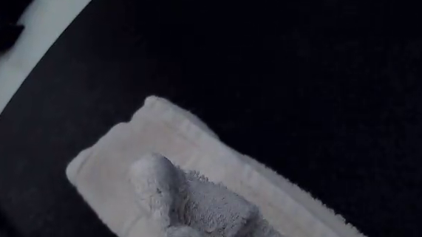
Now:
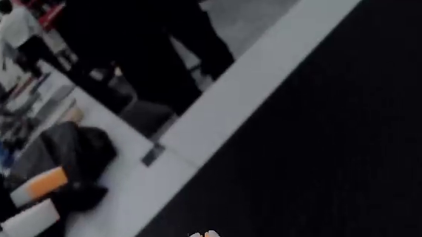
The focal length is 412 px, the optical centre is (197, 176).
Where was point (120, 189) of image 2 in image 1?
[36, 23]
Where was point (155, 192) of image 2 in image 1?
[68, 13]
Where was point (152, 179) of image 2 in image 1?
[66, 4]
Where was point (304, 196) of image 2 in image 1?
out of view
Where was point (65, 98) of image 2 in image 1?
out of view
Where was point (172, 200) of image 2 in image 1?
[84, 13]
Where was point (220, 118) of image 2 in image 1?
out of view
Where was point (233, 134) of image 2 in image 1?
out of view
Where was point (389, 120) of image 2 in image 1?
out of view
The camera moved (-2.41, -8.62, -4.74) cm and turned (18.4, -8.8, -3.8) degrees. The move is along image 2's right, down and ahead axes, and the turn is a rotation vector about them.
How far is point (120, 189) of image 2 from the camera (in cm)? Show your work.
In image 1: (36, 23)
Lens distortion: too large to triangulate
Estimated depth ≈ 70.0 cm
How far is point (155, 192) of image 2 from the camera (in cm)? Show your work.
In image 1: (68, 13)
Lens distortion: too large to triangulate
Estimated depth ≈ 62.4 cm
